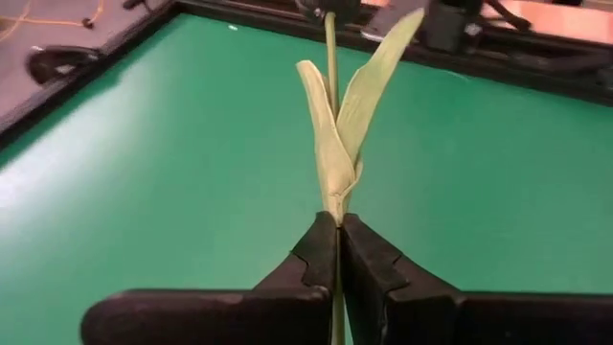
Is point 355,277 nearer than 20 centimetres to the camera or not? Reply YES or NO. YES
Tell me if point 173,215 is nearer to the camera than 17 centimetres. Reply YES or NO. NO
What's the spatial distance between point 355,277 and point 46,169 (centimeters)? Use a full sentence. Measured point to point, point 355,277 and point 46,169 are 34.5 centimetres apart.
Between point 287,77 and point 126,231, which is further from where the shot was taken? Use a full sentence. Of the pair point 126,231 and point 287,77, the one farther out is point 287,77.
Quick sanity check: point 359,280 more than 3 centimetres out from the camera? Reply YES or NO. YES
